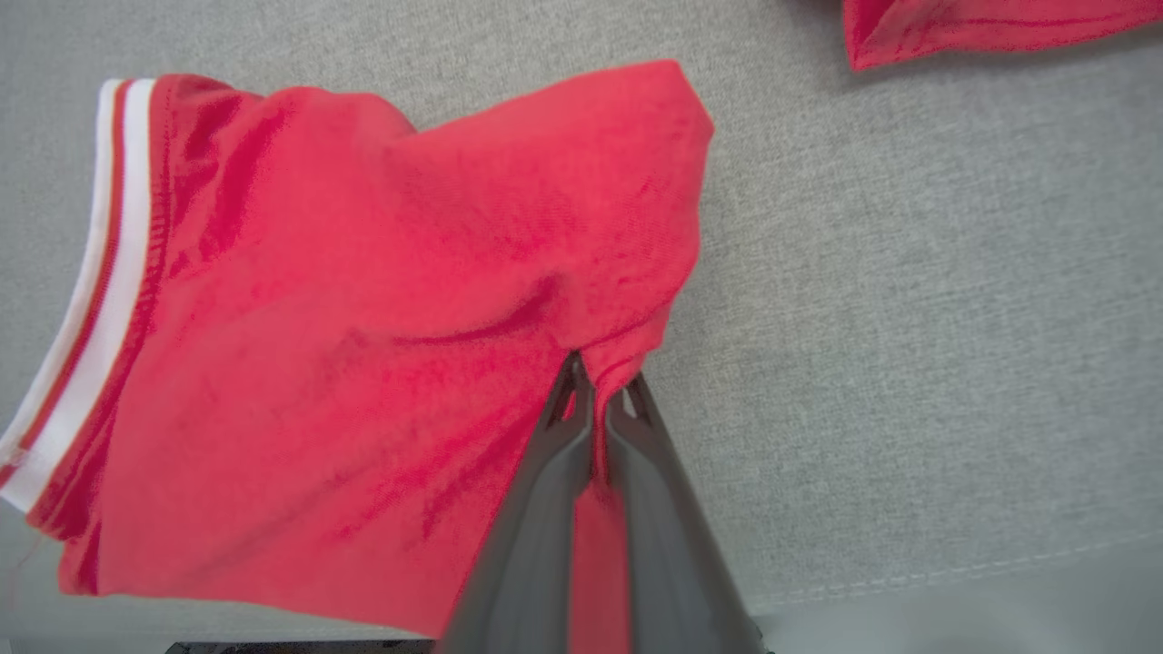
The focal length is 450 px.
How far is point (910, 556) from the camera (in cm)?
13.6
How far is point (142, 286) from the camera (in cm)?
18.0
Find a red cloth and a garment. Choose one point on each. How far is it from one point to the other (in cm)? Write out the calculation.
Red cloth: pixel (898, 30), depth ≈ 10.8 cm
Garment: pixel (352, 271), depth ≈ 16.0 cm
Gap in the image plane ≈ 17.1 cm
Depth gap = 16.0 − 10.8 = 5.2 cm
Distance = √(gap in the image plane² + depth gap²) = √(17.1² + 5.2²) = 17.9 cm
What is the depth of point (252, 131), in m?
0.166
